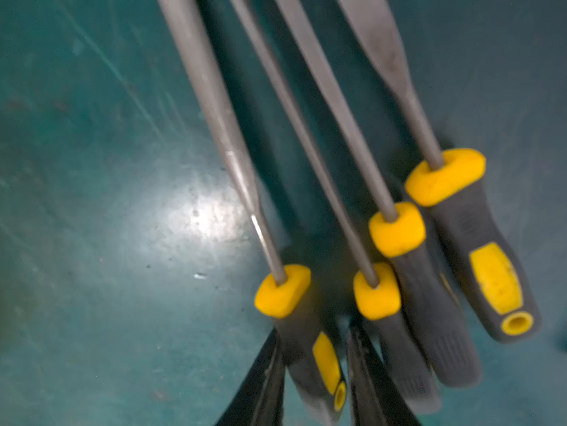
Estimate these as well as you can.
### Say the depth of the spot at 192,149.
[A] 32cm
[B] 8cm
[C] 16cm
B

### How far away from the viewer does the spot at 179,190 sit?
[A] 9cm
[B] 6cm
A

### Compared with the spot at 168,106, is the spot at 198,246 closer to the camera?
[A] No
[B] Yes
A

### Please report the distance between the lens and the spot at 275,408.
[A] 4cm
[B] 8cm
B

### is the spot at 337,386 behind the spot at 342,16 depth-wise
[A] No
[B] Yes
B

